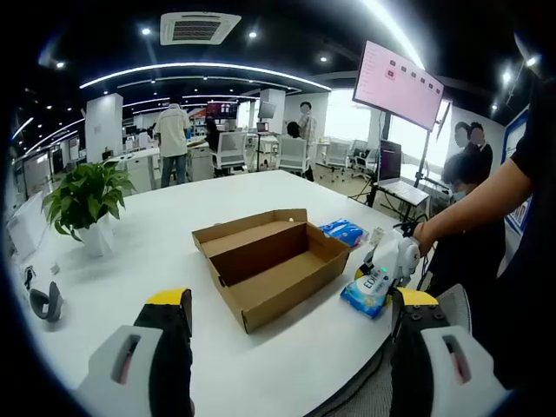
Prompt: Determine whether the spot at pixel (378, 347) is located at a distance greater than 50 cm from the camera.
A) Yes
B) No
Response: B

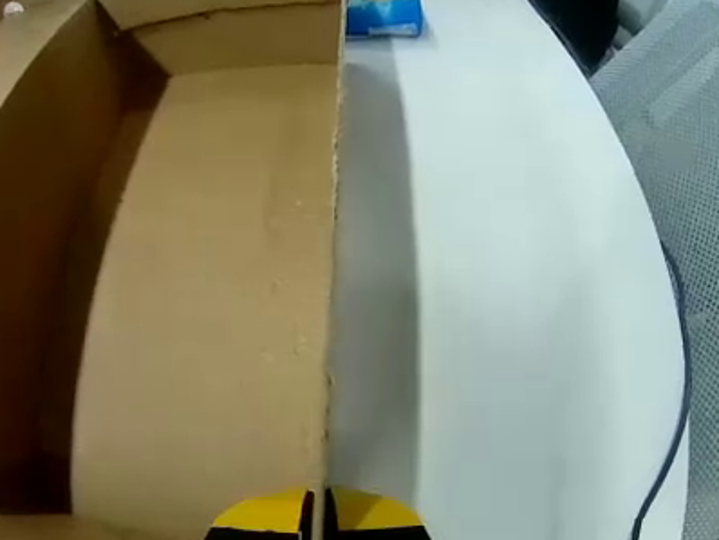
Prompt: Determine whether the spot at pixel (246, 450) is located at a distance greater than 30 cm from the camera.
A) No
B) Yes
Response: A

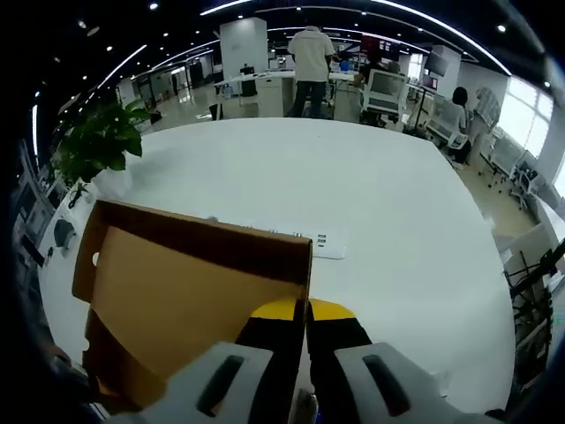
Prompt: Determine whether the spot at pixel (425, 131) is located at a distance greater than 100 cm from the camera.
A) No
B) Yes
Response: B

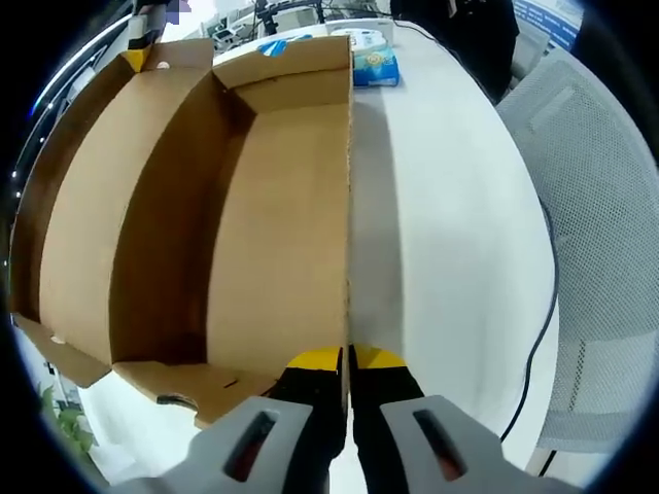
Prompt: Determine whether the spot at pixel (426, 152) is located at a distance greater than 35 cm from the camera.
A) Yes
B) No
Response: B

